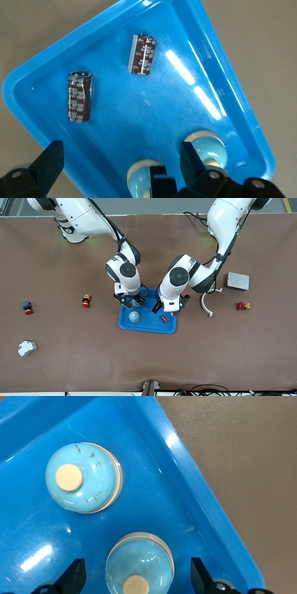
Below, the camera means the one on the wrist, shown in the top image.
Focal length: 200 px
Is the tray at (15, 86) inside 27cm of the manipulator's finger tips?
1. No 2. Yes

2

